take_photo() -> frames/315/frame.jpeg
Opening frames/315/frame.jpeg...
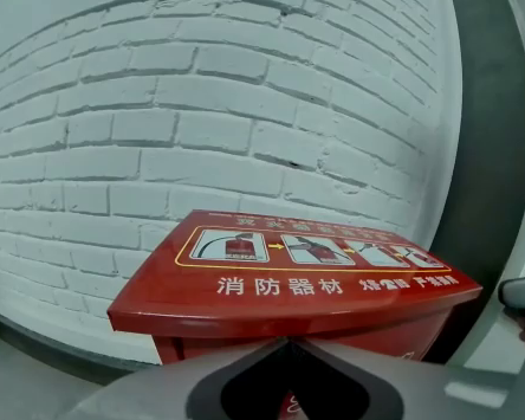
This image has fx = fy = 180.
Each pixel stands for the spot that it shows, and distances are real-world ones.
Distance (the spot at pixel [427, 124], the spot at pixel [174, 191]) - 55.6 cm
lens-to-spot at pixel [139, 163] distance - 27.3 cm
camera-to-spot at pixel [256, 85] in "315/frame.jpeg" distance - 27.3 cm
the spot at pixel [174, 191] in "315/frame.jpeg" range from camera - 28.9 cm
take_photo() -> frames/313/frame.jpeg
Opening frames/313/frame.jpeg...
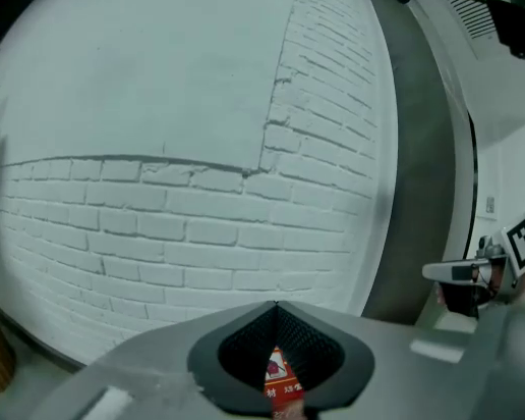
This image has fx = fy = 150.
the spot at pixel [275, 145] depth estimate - 35.0 cm
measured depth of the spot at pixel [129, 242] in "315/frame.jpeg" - 29.2 cm
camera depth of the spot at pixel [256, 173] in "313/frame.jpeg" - 34.9 cm
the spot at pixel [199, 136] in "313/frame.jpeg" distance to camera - 31.0 cm
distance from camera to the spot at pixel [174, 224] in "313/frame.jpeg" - 32.0 cm
